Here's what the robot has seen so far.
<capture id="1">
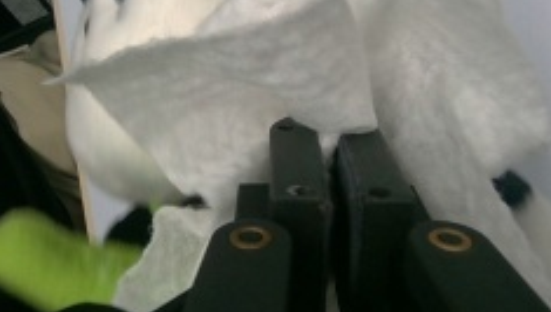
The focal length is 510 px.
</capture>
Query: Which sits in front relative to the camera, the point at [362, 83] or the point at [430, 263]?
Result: the point at [430, 263]
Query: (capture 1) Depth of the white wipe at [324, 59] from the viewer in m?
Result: 0.093 meters
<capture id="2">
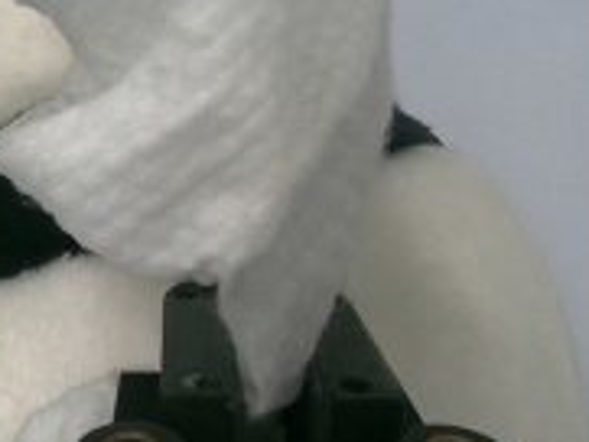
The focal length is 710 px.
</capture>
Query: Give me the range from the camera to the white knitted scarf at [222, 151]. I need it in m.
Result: 0.090 meters
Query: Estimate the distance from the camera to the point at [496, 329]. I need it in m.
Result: 0.131 meters
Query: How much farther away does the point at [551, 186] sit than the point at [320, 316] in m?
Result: 0.164 meters
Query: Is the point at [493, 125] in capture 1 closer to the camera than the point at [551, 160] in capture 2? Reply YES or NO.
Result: YES
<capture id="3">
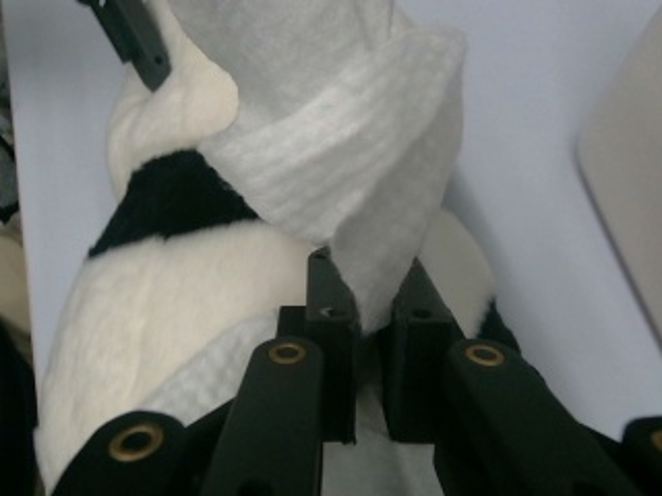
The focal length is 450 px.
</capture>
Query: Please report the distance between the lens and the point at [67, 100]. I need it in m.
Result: 0.290 meters
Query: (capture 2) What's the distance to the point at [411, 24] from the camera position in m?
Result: 0.278 meters
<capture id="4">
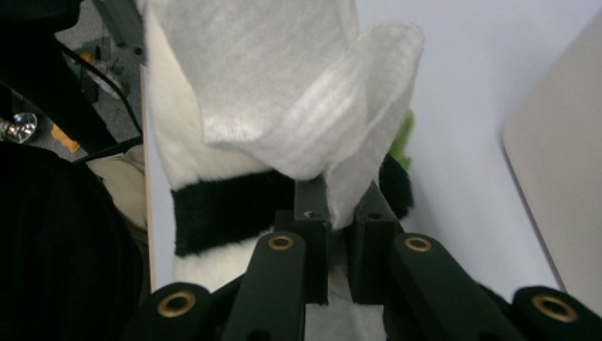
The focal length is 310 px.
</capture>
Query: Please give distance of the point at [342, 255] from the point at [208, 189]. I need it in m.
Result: 0.057 meters
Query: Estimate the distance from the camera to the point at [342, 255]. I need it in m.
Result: 0.091 meters
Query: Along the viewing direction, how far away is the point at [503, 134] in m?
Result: 0.254 meters
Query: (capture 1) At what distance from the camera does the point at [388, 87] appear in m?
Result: 0.109 meters
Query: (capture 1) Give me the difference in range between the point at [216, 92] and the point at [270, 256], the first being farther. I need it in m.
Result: 0.031 meters
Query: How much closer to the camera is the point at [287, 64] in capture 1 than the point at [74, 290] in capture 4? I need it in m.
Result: 0.203 meters
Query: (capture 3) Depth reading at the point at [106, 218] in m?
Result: 0.257 meters
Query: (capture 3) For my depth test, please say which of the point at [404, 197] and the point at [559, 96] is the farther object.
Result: the point at [559, 96]
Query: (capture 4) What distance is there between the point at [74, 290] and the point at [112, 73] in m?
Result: 1.220 meters
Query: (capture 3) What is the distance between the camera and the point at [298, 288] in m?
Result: 0.105 meters
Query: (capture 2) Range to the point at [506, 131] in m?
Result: 0.263 meters
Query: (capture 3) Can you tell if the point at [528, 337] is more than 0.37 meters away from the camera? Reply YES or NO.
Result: NO
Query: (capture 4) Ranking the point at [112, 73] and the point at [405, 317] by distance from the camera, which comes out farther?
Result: the point at [112, 73]
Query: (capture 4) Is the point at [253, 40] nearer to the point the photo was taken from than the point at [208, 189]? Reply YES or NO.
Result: YES
